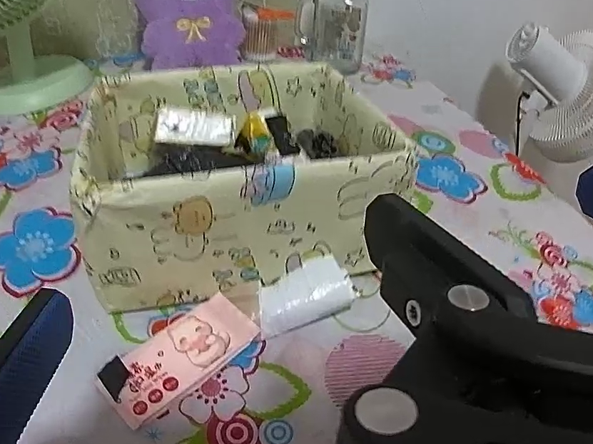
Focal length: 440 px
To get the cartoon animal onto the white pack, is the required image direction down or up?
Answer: down
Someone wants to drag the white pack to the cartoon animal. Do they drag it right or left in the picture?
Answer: left
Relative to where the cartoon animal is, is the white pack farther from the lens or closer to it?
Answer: closer
